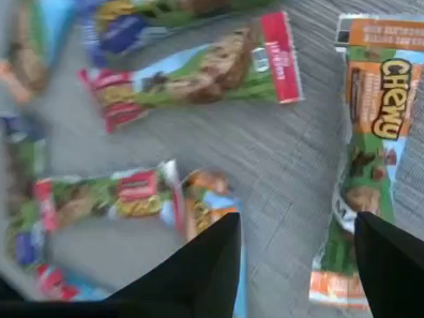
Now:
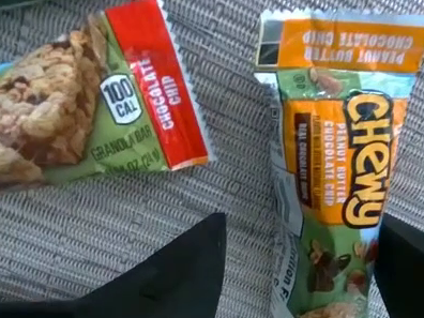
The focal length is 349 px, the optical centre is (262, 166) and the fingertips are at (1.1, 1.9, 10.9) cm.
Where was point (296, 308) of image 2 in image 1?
[342, 190]
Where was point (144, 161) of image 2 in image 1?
[266, 93]
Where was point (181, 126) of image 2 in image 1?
[288, 79]
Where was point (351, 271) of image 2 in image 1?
[375, 166]
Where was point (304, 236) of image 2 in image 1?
[351, 144]
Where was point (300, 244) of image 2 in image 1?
[348, 149]
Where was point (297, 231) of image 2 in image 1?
[348, 141]
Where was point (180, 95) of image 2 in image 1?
[289, 62]
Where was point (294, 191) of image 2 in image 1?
[349, 114]
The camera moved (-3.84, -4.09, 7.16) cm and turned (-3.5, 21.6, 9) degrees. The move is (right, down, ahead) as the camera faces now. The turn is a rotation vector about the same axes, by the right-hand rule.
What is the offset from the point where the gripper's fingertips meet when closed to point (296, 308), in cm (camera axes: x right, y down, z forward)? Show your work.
Match in image 1: (342, 190)
Lens distortion: small
With the camera's turn undone = (342, 190) rotated by (3.5, -21.6, -9) degrees = (210, 166)
Parallax in y = 166 − 308 = -142 px
Pixels from centre = 166 − 166 = 0 px
Depth = (focal length × move down − pixels from centre × move ahead) / parallax = (349 × (-4.09) − 0 × 7.16) / (-142) = (-1427.41 − 0) / (-142) = -1427.41 / (-142) = 10.1 cm
Right of the camera = (x − centre x) × depth / focal length = (296 − 262) × 10.1 / 349 = 1.0 cm
Down from the camera = (y − centre y) × depth / focal length = (308 − 166) × 10.1 / 349 = 4.1 cm
From the fingertips = (right, down, depth) − fingertips = (1.0, 4.1, 10.1) − (1.1, 1.9, 10.9) = (-0.1, 2.2, -0.8) cm
Between the fingers? no
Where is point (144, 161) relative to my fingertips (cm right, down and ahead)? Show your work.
Match in image 1: (266, 93)
Lens distortion: small
With the camera's turn undone = (266, 93) rotated by (3.5, -21.6, -9) degrees = (113, 75)
Parallax in y = 75 − 161 = -86 px
Pixels from centre = 75 − 166 = -91 px
Depth = (focal length × move down − pixels from centre × move ahead) / parallax = (349 × (-4.09) − (-91) × 7.16) / (-86) = (-1427.41 − (-651.56)) / (-86) = -775.85 / (-86) = 9.0 cm
Right of the camera = (x − centre x) × depth / focal length = (144 − 262) × 9.0 / 349 = -3.0 cm
Down from the camera = (y − centre y) × depth / focal length = (161 − 166) × 9.0 / 349 = -0.1 cm
From the fingertips = (right, down, depth) − fingertips = (-3.0, -0.1, 9.0) − (1.1, 1.9, 10.9) = (-4.1, -2.0, -1.9) cm
Between the fingers? no
